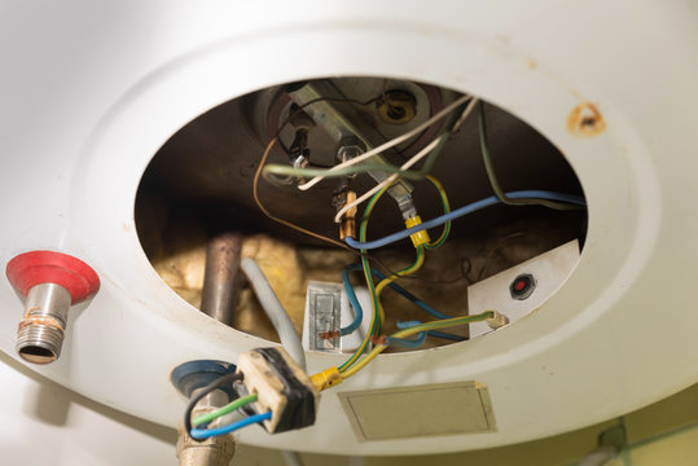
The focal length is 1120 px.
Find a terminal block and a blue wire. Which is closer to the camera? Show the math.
Terminal block: at (279, 388), depth ≈ 47.0 cm
Blue wire: at (461, 214), depth ≈ 52.2 cm
Depths: 47.0 < 52.2
Closer: terminal block
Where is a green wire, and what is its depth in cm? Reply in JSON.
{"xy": [374, 167], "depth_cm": 48.0}
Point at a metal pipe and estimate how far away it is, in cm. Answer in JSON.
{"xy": [222, 277], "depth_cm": 63.5}
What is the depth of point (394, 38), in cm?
42.9
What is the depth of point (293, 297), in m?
0.665
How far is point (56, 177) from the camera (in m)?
0.484
